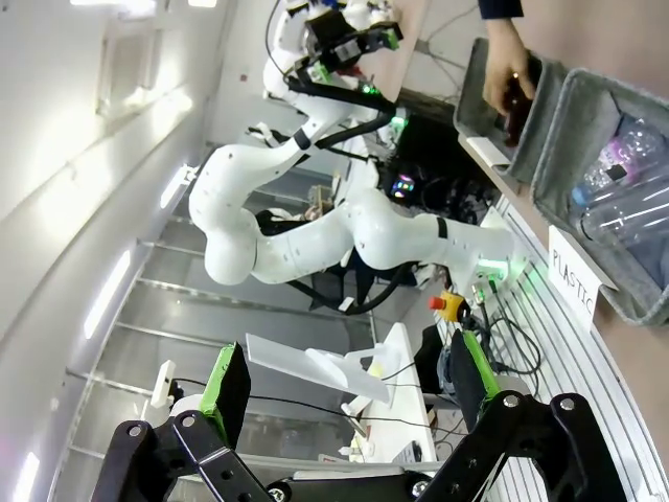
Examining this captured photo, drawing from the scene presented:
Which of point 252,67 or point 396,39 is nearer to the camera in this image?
point 396,39

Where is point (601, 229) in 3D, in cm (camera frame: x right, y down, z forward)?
(37.5, -4.1, 44.3)

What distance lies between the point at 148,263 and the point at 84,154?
1358 millimetres

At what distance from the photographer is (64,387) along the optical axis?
2.097 meters

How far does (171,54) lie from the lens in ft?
9.712

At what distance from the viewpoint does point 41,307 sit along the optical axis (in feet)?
6.009

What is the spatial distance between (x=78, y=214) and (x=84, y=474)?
5.725 ft

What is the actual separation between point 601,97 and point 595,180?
0.124 m

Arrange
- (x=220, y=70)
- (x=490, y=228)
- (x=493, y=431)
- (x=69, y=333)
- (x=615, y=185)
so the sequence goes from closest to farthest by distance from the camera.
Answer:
(x=493, y=431) < (x=615, y=185) < (x=490, y=228) < (x=69, y=333) < (x=220, y=70)

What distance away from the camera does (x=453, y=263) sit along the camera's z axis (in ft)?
2.889

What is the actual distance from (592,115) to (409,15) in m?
1.551

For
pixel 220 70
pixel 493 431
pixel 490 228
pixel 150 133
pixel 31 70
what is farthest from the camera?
pixel 220 70

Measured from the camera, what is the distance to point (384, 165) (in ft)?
7.068

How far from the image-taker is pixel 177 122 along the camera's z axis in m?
3.508

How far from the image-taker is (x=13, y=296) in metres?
1.537

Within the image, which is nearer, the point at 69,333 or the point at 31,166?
the point at 31,166

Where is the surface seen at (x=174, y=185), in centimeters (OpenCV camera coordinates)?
(-173.6, -78.7, 382.4)

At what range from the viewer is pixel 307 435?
2587 mm

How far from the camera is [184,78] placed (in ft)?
11.126

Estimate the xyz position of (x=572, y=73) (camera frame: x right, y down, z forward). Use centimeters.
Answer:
(31.7, -24.6, 39.6)

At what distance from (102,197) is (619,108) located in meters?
2.897

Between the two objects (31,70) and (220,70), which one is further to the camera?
(220,70)

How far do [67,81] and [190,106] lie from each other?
2218 mm
